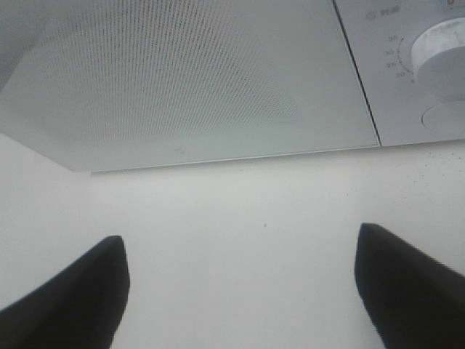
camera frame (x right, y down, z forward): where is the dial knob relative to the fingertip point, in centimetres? (9.9, -8.5, 5.7)
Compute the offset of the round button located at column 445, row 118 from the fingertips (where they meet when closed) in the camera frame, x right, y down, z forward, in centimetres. (12.8, -5.7, 10.1)
